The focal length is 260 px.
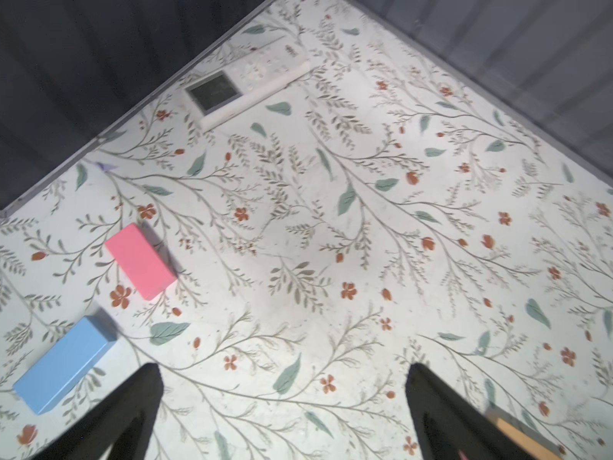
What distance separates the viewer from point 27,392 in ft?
0.55

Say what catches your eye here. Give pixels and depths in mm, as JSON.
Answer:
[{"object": "lone pink block", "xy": [140, 260], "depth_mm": 209}, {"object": "lone blue block", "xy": [66, 364], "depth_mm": 177}]

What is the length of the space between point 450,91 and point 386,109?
0.11m

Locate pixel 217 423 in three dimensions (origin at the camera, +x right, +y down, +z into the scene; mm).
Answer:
(-72, 146, 201)

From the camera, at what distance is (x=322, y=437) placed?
21.6cm

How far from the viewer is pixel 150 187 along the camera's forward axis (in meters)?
0.24

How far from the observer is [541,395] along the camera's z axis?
269 millimetres

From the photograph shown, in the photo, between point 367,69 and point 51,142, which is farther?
point 367,69

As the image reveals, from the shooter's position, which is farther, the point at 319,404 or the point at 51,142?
the point at 51,142

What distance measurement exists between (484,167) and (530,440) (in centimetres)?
26.4

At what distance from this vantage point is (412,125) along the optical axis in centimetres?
33.9

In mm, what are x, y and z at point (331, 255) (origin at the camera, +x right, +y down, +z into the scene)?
(24, 25, 264)

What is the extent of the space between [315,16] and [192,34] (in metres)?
0.17

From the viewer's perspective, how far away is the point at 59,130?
25.4cm

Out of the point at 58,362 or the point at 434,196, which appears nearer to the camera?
the point at 58,362

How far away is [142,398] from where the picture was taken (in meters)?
0.08

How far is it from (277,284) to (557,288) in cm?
30.9

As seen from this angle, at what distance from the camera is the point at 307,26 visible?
1.161 feet
